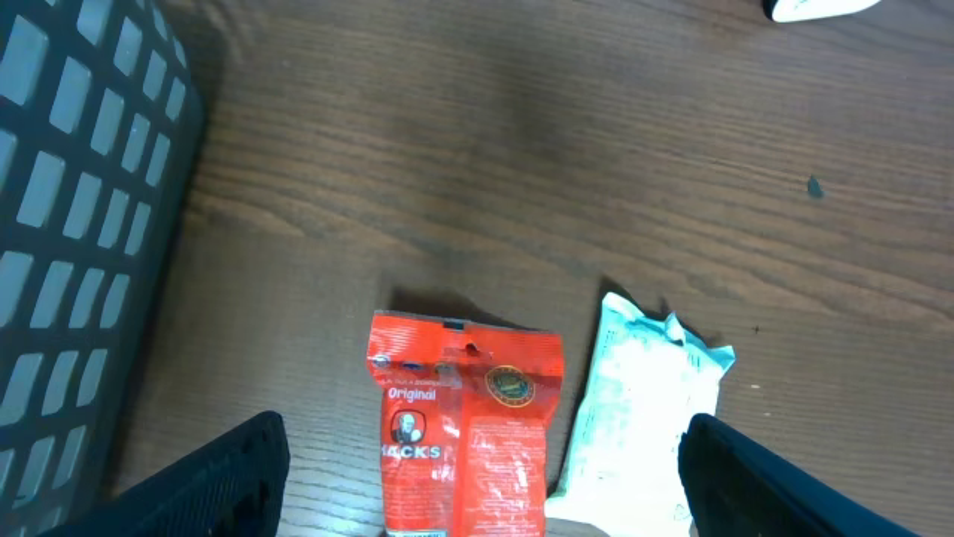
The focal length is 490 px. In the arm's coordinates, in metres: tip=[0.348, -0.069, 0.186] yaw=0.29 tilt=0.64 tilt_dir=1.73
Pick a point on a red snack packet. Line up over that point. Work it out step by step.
Red snack packet: at (468, 375)
Spot straight below the gripper: (448, 388)
Gap right in the image ≈ 0.011 m
Gap up in the image ≈ 0.006 m
Image right, in the arm's axes = (cos(yaw), sin(yaw)) = (cos(0.29), sin(0.29)) = (0.958, 0.286)
Image up, in the arm's axes = (-sin(yaw), cos(yaw)) = (-0.286, 0.958)
Move = gap right × image right + gap up × image up = 0.011 × (0.958, 0.286) + 0.006 × (-0.286, 0.958) = (0.009, 0.009) m
Goal = tip + move = (0.348, -0.069) + (0.009, 0.009) = (0.357, -0.060) m
Length of the move = √(0.009² + 0.009²) = 0.013 m
Lined up to begin with (within 0.02 m)? 0.013 < 0.02, so yes
